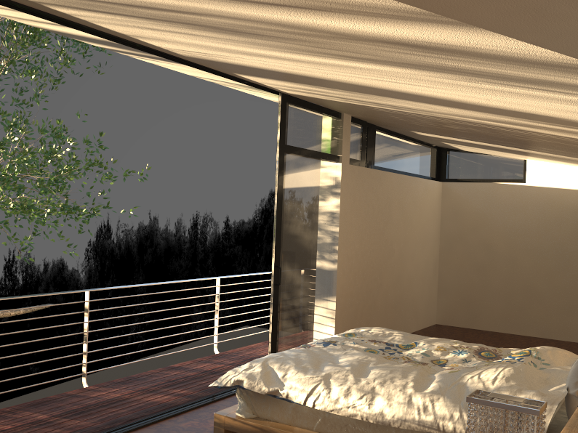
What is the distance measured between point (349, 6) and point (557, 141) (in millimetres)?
3766

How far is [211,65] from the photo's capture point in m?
4.49

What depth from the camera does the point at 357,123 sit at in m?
6.70

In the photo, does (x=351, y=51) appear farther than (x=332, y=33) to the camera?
Yes

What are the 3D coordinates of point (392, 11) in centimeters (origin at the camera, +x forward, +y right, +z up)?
(218, 35, 69)

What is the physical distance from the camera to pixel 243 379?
366cm

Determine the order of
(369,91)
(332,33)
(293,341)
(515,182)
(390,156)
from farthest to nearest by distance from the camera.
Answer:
(515,182)
(390,156)
(293,341)
(369,91)
(332,33)

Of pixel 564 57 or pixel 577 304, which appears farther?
pixel 577 304

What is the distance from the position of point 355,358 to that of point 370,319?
334 cm

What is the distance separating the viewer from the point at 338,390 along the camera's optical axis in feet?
11.2

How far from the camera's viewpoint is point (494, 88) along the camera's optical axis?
11.0 ft

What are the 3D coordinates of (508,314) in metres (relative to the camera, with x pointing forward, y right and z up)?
(8.37, 2.88, -1.29)

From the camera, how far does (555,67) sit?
2.56 metres

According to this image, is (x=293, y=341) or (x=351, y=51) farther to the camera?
(x=293, y=341)

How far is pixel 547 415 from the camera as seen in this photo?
2.83 meters

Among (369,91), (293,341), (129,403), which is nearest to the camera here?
(369,91)

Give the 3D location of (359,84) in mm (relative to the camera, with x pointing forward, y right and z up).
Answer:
(4117, 454, 846)

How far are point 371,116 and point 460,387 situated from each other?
3.53 meters

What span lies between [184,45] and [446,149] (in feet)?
19.2

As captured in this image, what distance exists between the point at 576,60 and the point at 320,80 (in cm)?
207

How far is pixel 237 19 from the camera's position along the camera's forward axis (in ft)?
9.14

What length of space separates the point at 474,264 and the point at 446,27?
6.79 metres

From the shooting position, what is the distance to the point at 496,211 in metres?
8.48
